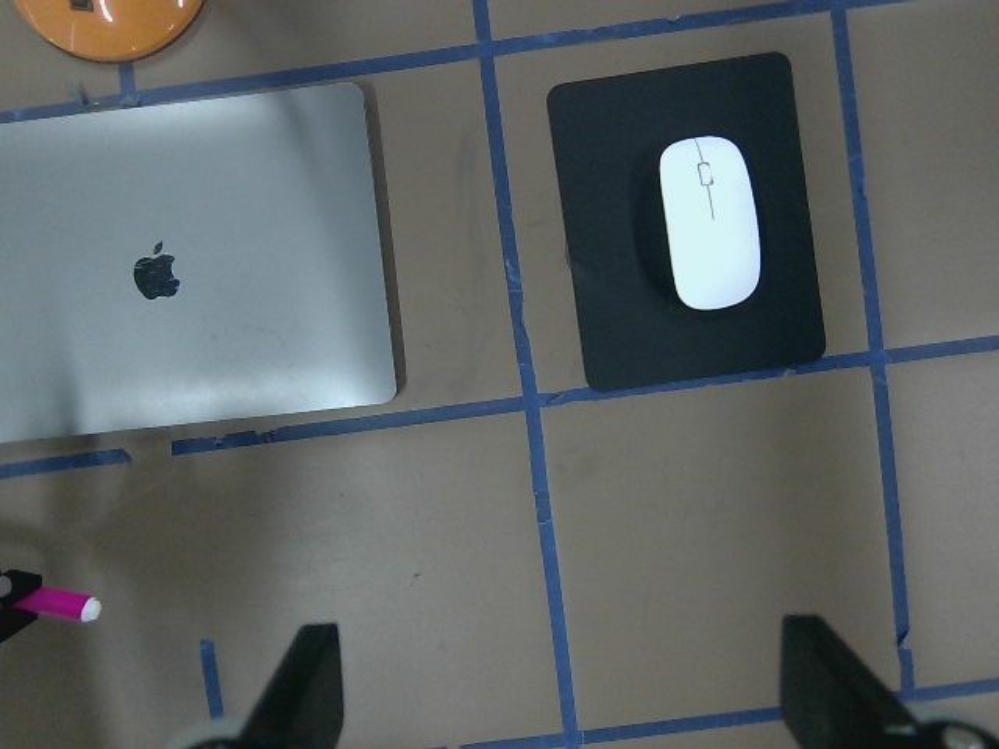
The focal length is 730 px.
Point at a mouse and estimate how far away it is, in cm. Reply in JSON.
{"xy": [709, 203], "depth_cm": 46.8}
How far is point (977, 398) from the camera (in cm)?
49.9
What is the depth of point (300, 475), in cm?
50.4
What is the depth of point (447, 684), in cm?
51.1
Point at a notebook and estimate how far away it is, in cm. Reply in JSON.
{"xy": [192, 272], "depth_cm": 49.3}
